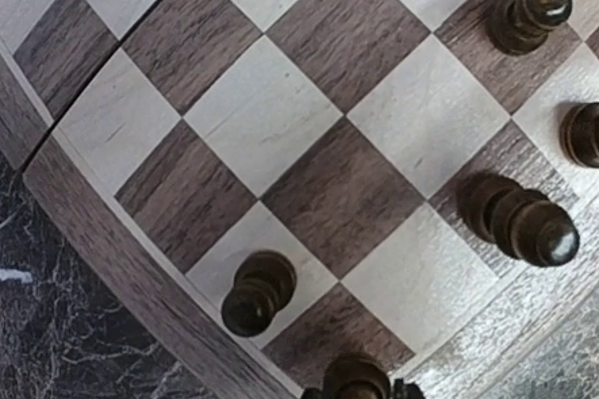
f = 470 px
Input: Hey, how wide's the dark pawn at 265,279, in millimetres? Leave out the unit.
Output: 12
